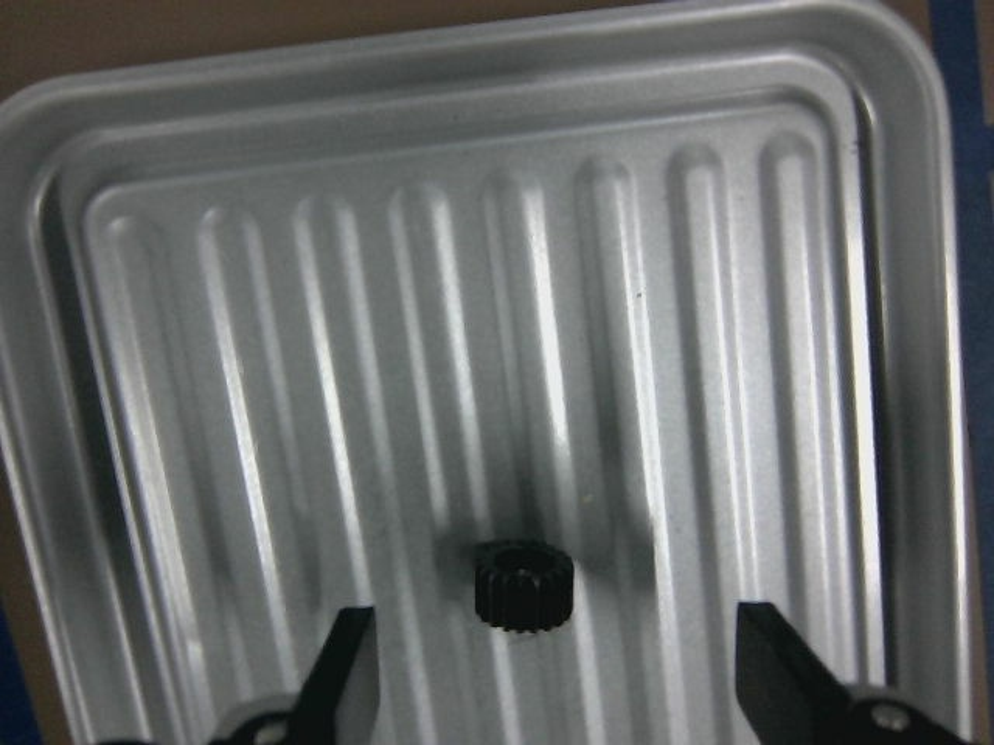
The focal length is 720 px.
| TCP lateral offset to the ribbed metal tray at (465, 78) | Left by 1.9 centimeters |
